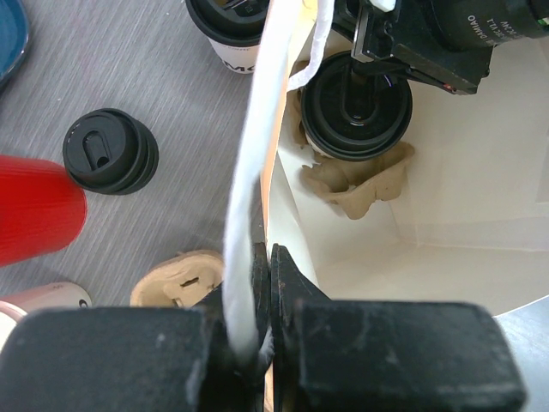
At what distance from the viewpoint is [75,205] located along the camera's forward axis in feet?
1.167

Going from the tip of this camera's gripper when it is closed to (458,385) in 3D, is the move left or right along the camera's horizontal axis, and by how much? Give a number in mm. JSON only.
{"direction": "right", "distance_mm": 20}

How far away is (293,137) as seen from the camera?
337mm

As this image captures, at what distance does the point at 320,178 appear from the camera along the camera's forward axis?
0.345 meters

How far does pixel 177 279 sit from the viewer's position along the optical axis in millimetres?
340

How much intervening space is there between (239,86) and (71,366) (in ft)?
1.254

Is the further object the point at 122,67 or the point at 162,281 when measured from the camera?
the point at 122,67

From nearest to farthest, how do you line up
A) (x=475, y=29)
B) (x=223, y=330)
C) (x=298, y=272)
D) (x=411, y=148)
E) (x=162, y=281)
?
(x=223, y=330) < (x=298, y=272) < (x=475, y=29) < (x=411, y=148) < (x=162, y=281)

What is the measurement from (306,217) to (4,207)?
0.866 ft

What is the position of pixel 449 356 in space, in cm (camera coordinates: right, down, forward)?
(1.6, 1.4, 3.1)

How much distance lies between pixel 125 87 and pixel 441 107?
0.322 metres

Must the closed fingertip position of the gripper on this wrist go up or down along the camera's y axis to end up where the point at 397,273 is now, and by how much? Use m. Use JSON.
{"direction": "down", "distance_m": 0.036}

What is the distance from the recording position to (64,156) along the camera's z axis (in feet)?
1.095

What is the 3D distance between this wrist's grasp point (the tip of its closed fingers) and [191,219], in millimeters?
252

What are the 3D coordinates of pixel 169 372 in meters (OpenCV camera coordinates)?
(-0.010, 0.015, 0.030)

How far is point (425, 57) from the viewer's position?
5.85 inches

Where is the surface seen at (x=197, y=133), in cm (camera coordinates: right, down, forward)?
(-8.8, -8.4, 38.0)

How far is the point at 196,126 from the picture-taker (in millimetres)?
380

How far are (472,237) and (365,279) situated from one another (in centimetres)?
9.1

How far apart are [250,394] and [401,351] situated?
0.157ft

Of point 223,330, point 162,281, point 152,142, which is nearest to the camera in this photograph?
point 223,330

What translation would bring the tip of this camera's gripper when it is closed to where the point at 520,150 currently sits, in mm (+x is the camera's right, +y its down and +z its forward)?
(148, -52, 48)

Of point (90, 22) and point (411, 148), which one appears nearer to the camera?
point (411, 148)

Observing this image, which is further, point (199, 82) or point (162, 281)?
point (199, 82)

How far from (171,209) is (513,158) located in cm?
31.9

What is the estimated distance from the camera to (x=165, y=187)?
38.1cm

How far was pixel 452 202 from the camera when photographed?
0.266 m
